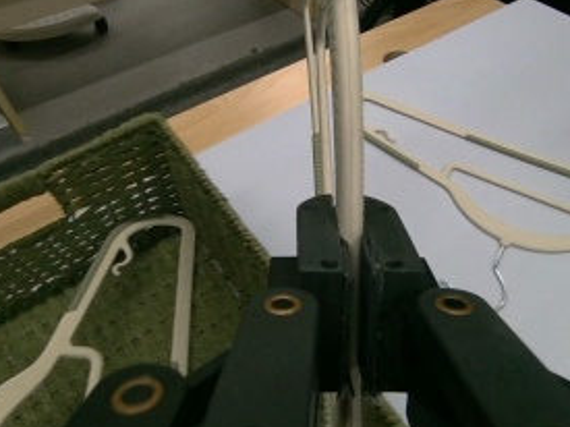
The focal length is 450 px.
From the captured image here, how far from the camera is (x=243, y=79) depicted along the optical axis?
5.209ft

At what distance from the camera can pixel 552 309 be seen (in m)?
0.354

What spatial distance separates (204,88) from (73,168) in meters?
1.309

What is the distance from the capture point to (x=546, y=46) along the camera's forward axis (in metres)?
0.583

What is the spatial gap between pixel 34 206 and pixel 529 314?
0.464 meters

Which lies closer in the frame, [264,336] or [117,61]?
[264,336]

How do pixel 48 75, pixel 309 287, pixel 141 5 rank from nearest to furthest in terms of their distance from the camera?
pixel 309 287, pixel 48 75, pixel 141 5

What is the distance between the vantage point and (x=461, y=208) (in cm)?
41.8

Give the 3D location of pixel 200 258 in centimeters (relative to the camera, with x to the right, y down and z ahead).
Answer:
(-7.3, 3.8, 39.2)

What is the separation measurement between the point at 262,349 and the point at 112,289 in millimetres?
346

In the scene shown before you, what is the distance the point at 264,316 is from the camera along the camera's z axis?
69mm

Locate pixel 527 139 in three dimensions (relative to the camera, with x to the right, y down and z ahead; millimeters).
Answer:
(262, -80, 477)

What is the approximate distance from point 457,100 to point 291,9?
1549 millimetres

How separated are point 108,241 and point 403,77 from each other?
1.288 feet

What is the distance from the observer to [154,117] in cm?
33.0

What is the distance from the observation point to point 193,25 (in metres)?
1.814

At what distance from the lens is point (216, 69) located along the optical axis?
1.625 metres

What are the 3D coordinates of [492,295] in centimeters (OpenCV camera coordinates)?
(17.0, 6.7, 36.5)

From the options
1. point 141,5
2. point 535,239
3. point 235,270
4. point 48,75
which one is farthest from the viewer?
point 141,5

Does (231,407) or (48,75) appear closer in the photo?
(231,407)

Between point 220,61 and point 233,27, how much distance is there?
236mm

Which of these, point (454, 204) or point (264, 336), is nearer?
point (264, 336)

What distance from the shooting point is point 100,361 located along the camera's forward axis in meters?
0.299
